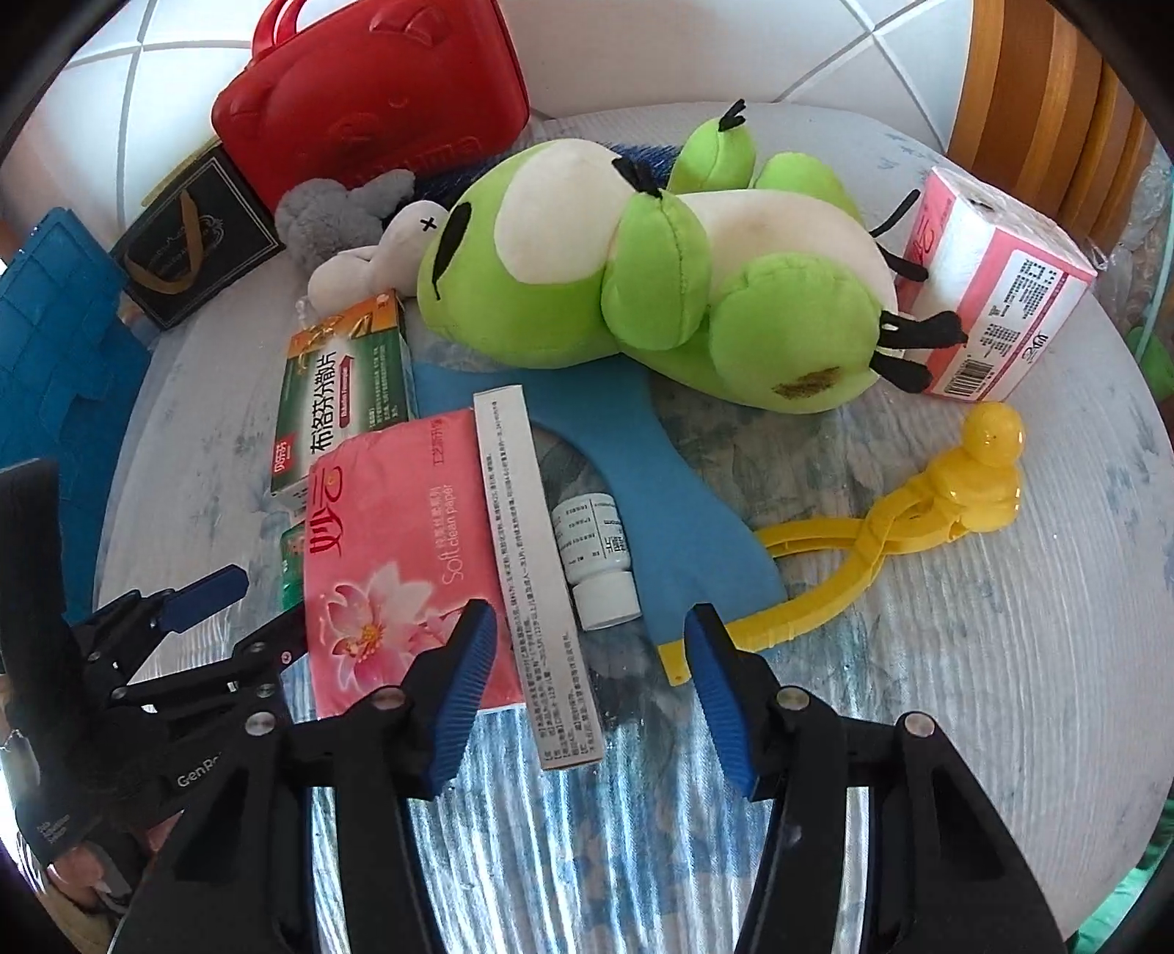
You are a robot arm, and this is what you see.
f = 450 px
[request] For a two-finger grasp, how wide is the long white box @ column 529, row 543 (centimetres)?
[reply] 1.8 centimetres
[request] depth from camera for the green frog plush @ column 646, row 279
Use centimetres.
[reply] 12.1 centimetres
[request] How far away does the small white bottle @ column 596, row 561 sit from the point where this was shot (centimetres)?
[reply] 17.1 centimetres
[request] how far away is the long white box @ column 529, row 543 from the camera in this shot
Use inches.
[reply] 5.0 inches
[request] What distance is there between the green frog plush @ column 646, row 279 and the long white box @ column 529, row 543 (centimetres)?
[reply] 8.4 centimetres
